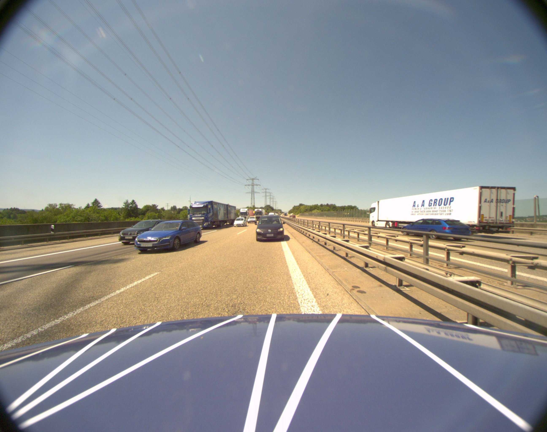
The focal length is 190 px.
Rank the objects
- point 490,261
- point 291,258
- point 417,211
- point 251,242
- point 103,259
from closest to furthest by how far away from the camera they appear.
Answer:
1. point 490,261
2. point 291,258
3. point 103,259
4. point 251,242
5. point 417,211

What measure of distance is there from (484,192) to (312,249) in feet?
49.0

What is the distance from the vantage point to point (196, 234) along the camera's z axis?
11.7 m

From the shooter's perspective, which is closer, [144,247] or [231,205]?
[144,247]

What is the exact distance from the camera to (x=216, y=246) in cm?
1096

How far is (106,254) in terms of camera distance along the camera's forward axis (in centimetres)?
943

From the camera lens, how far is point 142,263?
7.46 meters

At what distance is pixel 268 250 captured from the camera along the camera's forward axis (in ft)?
30.1

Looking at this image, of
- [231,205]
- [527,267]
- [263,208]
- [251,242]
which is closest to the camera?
[527,267]

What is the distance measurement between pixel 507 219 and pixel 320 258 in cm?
1487

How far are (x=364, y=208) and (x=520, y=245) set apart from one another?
44.6 m

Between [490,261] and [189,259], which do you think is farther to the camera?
[189,259]

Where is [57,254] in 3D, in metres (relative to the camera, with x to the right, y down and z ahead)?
(-11.15, 1.89, 9.87)

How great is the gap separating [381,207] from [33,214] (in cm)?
11746

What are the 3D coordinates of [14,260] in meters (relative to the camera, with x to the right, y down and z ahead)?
(-11.86, 1.93, 8.75)

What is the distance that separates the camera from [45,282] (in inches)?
213

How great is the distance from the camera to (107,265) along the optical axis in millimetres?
7186

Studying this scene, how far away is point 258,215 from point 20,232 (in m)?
51.0

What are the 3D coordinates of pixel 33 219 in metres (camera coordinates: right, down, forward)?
(-91.50, 0.47, 72.84)

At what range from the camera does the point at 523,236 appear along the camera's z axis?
340 inches

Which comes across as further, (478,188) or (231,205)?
(231,205)

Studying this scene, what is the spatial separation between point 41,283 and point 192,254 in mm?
4480

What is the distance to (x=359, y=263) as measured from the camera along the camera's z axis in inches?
179
